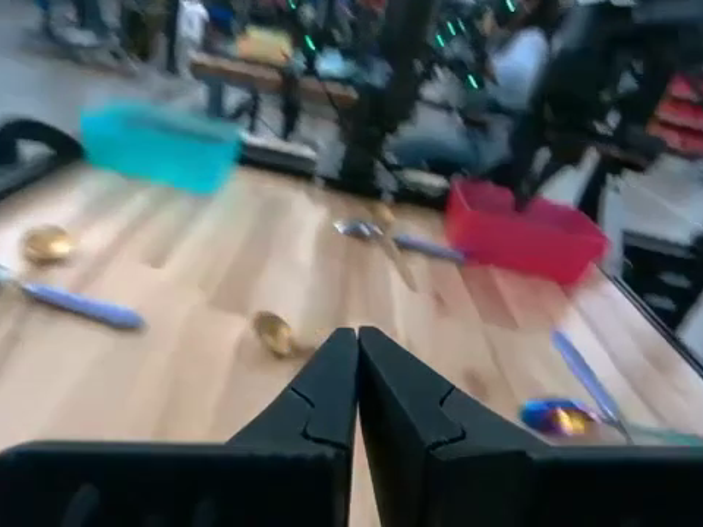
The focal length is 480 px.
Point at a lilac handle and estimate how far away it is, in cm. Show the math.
Location: (101, 312)
Endpoints: (23, 289), (144, 324)
Apparent size = √((144 − 23)² + (324 − 289)²) = 126 px
Physical size ≈ 9.7 cm
Depth = focal length × physical size / apparent size = 480 × 9.7 / 126 = 37.0 cm
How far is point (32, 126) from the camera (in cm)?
57.2
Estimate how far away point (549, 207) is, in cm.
66.9
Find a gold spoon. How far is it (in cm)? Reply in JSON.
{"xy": [381, 212], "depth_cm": 68.1}
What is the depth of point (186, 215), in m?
0.547
